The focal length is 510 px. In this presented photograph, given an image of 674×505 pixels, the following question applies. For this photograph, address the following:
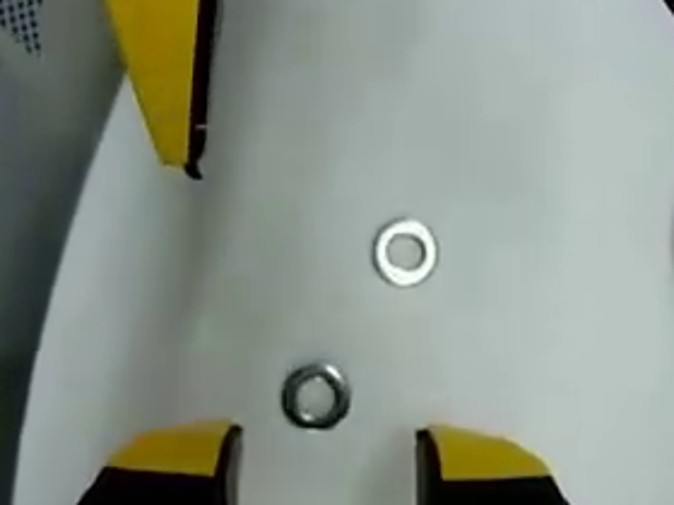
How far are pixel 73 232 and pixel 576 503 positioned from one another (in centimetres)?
18.3

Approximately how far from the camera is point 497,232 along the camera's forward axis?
5.97 inches

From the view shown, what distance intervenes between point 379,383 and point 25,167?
170 mm

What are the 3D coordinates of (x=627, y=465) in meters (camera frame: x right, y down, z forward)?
(0.095, 0.071, 0.138)

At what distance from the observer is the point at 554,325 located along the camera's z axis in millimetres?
147

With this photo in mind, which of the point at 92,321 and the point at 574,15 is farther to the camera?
the point at 574,15

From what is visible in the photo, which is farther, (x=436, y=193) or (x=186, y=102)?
(x=436, y=193)

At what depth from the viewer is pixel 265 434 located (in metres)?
0.140

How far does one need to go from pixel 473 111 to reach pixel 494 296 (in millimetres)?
60

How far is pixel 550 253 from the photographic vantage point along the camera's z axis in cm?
15.1

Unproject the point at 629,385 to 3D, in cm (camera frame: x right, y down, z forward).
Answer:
(9.5, 4.5, 14.3)

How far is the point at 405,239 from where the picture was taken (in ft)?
0.494

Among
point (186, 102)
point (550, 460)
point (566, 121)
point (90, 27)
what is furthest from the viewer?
point (90, 27)

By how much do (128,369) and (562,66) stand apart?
17.8 centimetres

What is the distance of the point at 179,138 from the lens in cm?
6.8

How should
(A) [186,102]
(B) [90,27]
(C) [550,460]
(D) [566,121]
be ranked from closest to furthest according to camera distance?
(A) [186,102] < (C) [550,460] < (D) [566,121] < (B) [90,27]

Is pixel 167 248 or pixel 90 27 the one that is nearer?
pixel 167 248

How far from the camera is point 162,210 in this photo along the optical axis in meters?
0.151

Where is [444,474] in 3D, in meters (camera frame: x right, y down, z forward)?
(0.020, 0.041, 0.087)

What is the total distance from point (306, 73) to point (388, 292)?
76 millimetres

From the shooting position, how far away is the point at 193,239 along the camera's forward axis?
150mm

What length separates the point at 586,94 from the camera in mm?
162

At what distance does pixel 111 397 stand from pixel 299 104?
0.109m
